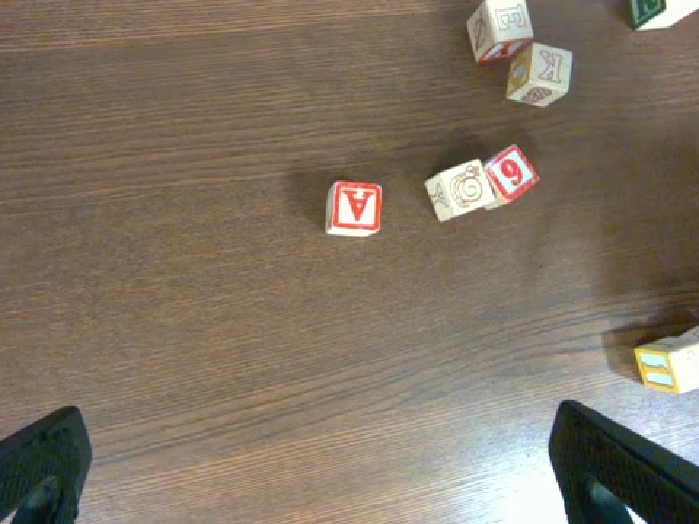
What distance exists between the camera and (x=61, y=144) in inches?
11.43

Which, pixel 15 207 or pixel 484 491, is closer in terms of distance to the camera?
pixel 15 207

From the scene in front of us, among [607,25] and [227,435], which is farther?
[607,25]

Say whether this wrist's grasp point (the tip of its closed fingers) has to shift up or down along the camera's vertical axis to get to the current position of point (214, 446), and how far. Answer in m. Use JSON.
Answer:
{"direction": "down", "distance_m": 0.084}

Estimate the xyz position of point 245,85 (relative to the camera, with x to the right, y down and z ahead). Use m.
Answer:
(-0.071, -0.120, 0.317)

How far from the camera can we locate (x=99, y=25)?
11.83 inches

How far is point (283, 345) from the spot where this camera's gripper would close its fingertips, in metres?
0.22

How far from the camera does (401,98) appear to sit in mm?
340

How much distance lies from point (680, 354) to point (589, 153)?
0.16 metres

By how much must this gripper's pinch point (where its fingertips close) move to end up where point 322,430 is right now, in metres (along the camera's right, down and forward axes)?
(-0.012, 0.078, 0.218)

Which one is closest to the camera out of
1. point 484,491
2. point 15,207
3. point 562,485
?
point 562,485

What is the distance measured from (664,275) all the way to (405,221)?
21.1 centimetres

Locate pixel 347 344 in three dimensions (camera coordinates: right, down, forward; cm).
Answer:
(-0.2, 5.5, 32.0)

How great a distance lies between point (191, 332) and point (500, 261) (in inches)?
8.67

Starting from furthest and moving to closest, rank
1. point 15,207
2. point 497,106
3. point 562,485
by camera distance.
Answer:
point 497,106 > point 15,207 > point 562,485

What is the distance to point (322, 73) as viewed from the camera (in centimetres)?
32.9

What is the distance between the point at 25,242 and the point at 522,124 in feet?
1.15

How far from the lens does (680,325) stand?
37.4cm

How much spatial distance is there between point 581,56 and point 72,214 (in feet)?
1.27

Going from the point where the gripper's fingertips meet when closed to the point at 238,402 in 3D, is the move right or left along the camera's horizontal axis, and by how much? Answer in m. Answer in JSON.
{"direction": "left", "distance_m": 0.066}

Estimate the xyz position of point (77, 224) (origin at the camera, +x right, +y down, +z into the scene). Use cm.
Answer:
(-17.2, -2.4, 28.9)

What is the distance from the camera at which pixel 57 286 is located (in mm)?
284

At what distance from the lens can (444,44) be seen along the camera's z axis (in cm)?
35.0

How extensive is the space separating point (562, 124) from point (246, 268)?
0.26 meters

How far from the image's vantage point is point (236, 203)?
31.1 cm

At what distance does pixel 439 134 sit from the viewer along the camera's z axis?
0.34 meters

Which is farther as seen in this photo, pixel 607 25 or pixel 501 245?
pixel 607 25
